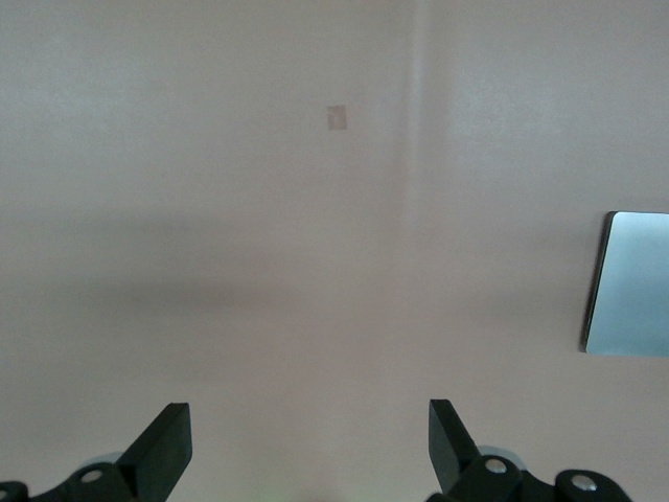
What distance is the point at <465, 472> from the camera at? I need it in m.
About 0.106m
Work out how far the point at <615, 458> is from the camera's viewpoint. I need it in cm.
About 64.0cm
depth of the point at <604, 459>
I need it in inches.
About 25.2in
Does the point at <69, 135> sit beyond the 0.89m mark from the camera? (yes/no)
No
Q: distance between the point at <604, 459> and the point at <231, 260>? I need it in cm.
About 65.8cm
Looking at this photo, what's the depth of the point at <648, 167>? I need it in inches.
About 21.0in
